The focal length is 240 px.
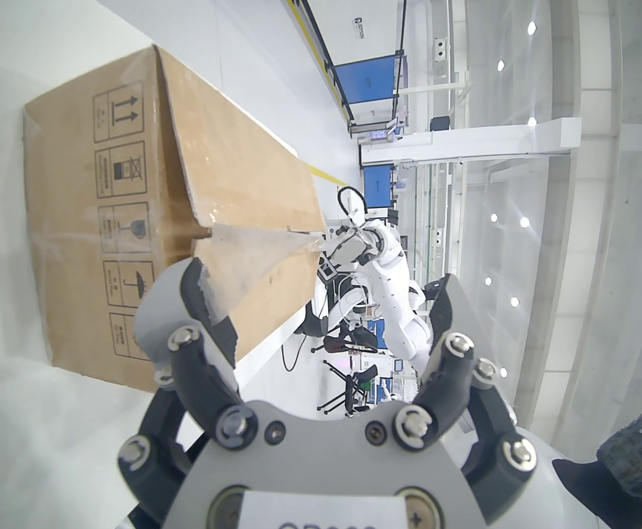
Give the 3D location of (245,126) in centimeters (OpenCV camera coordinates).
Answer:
(-8.0, -13.3, 22.6)

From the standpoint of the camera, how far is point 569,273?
416.9cm

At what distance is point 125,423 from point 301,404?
279.7cm

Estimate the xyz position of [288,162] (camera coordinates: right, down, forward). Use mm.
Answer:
(-54, -140, 323)

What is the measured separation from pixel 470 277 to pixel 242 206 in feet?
23.60

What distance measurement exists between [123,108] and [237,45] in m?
1.83

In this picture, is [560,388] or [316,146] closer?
[316,146]

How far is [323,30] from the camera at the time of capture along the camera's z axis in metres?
2.69

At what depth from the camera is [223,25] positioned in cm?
125.6

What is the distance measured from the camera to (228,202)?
17.6cm

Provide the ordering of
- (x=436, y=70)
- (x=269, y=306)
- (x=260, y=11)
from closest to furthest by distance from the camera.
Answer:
(x=269, y=306) → (x=260, y=11) → (x=436, y=70)

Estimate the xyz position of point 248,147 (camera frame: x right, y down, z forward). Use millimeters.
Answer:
(-76, -112, 224)

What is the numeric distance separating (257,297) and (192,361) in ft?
0.56

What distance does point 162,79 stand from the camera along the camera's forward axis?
142 millimetres

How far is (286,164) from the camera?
318 mm

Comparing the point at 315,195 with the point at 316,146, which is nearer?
the point at 315,195

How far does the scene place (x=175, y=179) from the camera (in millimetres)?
156

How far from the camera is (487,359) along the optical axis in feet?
0.26

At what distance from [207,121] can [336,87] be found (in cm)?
492.1

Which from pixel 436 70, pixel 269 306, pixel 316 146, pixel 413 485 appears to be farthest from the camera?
pixel 436 70

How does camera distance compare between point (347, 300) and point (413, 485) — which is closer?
point (413, 485)

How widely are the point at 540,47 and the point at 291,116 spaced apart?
5.24m

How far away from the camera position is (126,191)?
5.93 inches
